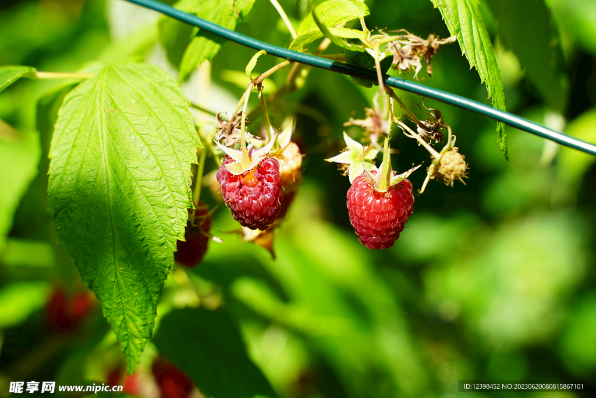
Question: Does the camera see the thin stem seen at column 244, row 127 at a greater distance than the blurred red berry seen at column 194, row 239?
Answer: No.

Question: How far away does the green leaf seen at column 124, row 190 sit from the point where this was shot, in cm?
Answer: 13.1 centimeters.

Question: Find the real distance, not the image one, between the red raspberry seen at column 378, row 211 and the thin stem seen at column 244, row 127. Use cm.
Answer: 3.7 centimeters.

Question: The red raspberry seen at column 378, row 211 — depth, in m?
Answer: 0.127 meters.

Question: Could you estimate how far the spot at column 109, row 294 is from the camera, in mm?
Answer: 130 millimeters.

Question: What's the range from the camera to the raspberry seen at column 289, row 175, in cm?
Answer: 14.2 centimeters.

